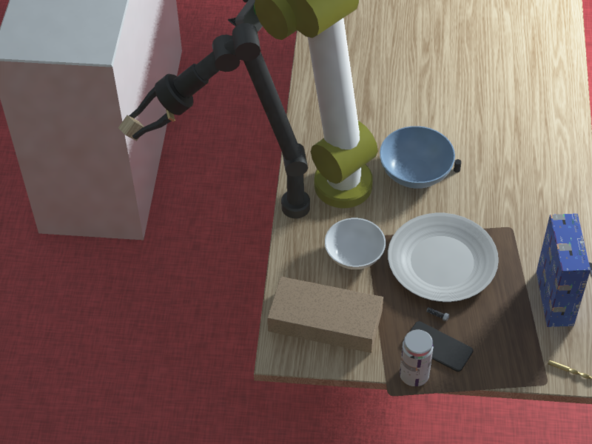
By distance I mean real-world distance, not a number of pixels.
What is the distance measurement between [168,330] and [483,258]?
1.043m

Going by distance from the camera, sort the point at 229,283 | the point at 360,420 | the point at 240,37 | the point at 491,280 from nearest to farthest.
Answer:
the point at 240,37
the point at 491,280
the point at 360,420
the point at 229,283

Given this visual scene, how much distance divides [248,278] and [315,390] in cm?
41.8

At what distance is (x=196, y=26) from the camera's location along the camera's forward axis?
4.289m

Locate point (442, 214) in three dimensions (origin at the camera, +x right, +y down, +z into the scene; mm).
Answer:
(345, -16, 2953)

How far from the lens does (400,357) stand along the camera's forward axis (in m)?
2.741

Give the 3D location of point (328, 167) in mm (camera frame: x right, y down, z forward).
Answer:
(75, -126, 2916)

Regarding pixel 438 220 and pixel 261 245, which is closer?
pixel 438 220

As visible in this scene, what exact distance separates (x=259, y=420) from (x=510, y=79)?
3.657 ft

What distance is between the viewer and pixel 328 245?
113.74 inches

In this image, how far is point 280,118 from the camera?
2.719 m

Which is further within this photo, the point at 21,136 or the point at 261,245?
the point at 261,245

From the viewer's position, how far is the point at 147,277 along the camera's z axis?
364.6cm

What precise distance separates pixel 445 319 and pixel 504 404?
692mm

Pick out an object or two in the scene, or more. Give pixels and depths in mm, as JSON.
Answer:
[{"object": "box", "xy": [325, 314], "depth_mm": 2747}]

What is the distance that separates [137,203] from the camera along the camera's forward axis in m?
3.592

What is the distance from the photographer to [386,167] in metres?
3.039

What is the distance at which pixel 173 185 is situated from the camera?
385.8 centimetres
